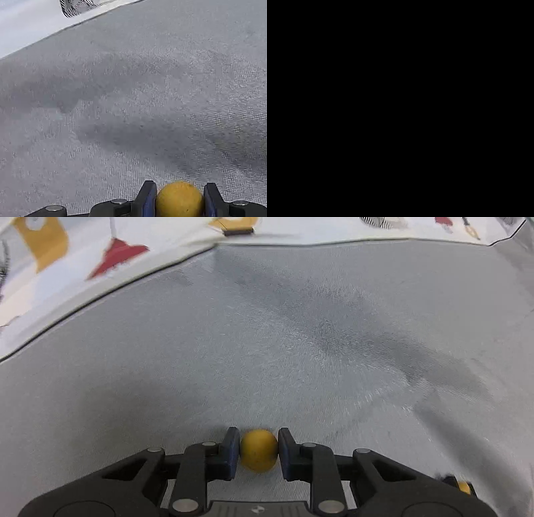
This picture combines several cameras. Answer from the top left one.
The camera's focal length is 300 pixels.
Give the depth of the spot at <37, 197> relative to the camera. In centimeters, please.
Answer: Around 16.9 cm.
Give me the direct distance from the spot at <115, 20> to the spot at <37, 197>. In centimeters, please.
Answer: Around 28.0 cm.
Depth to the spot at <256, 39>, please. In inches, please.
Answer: Around 11.9 in.
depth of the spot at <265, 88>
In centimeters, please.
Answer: Around 16.8 cm.
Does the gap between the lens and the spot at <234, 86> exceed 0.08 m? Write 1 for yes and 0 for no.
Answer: 1
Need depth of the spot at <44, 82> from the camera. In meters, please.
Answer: Around 0.251 m.
